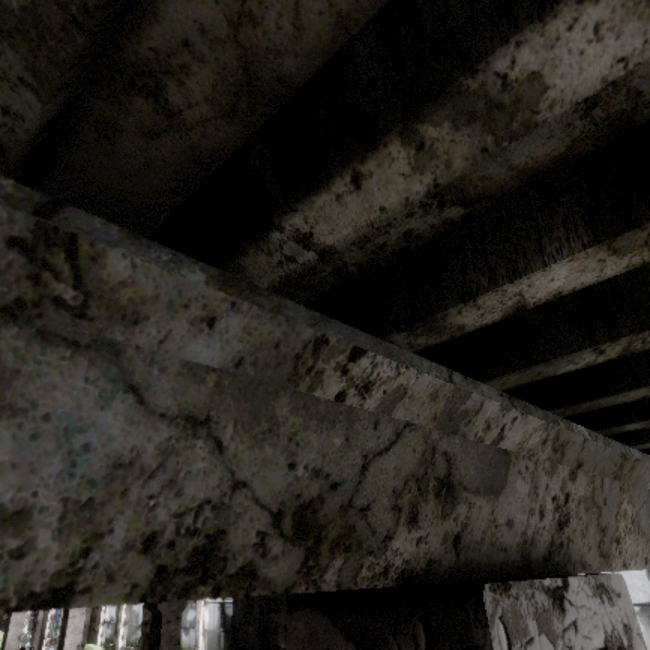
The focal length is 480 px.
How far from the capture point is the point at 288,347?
739 millimetres

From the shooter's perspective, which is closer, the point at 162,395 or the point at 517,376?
the point at 162,395

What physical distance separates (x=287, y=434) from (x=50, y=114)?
0.59m

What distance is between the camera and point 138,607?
36.3 m

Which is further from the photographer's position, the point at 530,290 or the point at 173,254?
the point at 530,290

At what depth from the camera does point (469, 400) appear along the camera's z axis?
3.53 ft

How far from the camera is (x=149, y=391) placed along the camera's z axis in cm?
61

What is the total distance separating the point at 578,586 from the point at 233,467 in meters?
1.01

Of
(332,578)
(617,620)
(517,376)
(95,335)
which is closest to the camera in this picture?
(95,335)

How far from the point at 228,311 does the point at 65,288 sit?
21 cm

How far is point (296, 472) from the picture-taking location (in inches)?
30.9

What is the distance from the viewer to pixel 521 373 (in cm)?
157

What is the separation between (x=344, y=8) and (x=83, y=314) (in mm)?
553

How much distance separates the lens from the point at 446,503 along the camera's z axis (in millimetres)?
1083

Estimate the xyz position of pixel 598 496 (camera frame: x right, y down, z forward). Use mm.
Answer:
(922, 580, 1714)

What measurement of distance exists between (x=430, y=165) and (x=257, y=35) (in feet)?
1.06

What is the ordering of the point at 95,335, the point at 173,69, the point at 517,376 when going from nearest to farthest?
the point at 95,335 → the point at 173,69 → the point at 517,376

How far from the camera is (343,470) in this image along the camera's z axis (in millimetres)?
860

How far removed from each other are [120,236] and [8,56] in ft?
0.80

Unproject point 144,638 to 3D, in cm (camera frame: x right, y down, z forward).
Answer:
(-653, 1132, 1719)

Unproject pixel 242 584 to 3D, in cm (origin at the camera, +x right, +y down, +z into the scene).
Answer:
(-12, 38, 71)

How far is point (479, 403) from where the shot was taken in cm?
111
